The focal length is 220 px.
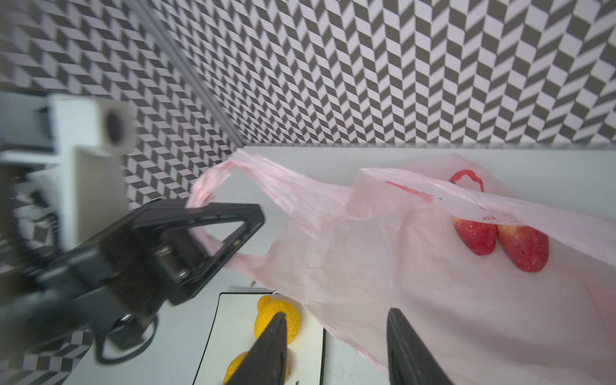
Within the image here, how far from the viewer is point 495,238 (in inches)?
12.15

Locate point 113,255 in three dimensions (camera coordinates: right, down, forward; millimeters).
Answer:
(-110, 32, 116)

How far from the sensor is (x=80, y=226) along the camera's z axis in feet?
0.39

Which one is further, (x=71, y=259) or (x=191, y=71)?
(x=191, y=71)

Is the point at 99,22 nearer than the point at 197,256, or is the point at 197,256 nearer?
the point at 197,256

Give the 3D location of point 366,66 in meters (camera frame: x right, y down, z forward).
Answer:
(0.100, -0.229, 0.419)

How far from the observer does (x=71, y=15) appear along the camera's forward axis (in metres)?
0.41

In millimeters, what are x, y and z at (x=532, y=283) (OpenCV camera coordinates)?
(281, 110, 278)

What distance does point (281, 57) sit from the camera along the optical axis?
469 mm

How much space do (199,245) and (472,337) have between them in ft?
1.07

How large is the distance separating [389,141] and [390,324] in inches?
19.47

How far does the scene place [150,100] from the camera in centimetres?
54.5

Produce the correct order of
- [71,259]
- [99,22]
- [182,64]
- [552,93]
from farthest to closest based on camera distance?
[182,64], [99,22], [552,93], [71,259]

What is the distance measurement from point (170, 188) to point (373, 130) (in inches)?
22.72

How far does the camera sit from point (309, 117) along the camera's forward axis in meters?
0.57

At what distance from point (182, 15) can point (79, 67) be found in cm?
22.9

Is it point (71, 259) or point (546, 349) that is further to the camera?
point (546, 349)

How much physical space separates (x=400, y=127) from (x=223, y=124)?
552 mm

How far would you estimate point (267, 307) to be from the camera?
33.0 cm

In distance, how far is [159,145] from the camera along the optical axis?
0.58 meters

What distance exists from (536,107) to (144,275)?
55.7 cm

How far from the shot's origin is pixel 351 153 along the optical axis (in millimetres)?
524

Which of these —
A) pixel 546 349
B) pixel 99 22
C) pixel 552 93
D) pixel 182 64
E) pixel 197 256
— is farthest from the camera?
pixel 182 64
